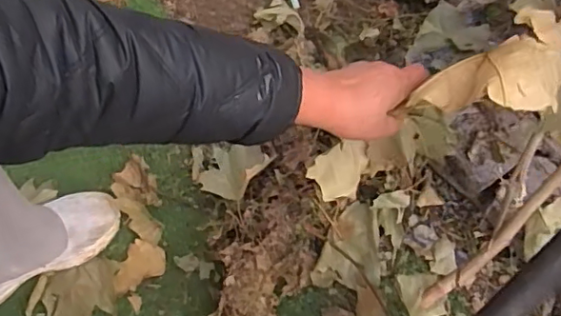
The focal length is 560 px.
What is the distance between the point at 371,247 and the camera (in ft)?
2.59

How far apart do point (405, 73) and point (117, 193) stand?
476 millimetres

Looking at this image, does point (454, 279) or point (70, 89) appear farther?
point (454, 279)

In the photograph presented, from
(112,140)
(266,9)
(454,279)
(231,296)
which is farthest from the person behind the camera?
(266,9)

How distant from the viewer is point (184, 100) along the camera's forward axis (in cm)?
41.6

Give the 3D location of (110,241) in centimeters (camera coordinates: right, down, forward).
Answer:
(-24.9, 12.2, 81.4)

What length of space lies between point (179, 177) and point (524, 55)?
0.51 meters

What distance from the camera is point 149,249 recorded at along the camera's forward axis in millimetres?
806

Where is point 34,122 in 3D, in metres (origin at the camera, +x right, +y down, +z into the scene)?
(-0.154, -0.022, 0.347)

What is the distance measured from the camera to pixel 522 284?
401mm

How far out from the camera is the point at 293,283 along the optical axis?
74.9 centimetres

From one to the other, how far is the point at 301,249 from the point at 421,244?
178 mm

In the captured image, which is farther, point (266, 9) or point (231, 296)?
point (266, 9)

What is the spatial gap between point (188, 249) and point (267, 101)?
41.1 centimetres

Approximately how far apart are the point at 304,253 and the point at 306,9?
0.40 meters

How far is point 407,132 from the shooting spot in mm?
628

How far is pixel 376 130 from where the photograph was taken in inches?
21.44

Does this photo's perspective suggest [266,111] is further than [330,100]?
No

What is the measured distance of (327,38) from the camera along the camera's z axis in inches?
35.17

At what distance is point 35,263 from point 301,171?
1.208 feet

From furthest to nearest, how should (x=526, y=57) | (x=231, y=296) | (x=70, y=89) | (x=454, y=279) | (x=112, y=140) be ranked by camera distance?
1. (x=231, y=296)
2. (x=454, y=279)
3. (x=526, y=57)
4. (x=112, y=140)
5. (x=70, y=89)

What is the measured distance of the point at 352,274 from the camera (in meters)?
0.78

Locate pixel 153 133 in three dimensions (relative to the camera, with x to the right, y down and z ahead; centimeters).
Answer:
(-9.8, -1.9, 43.0)
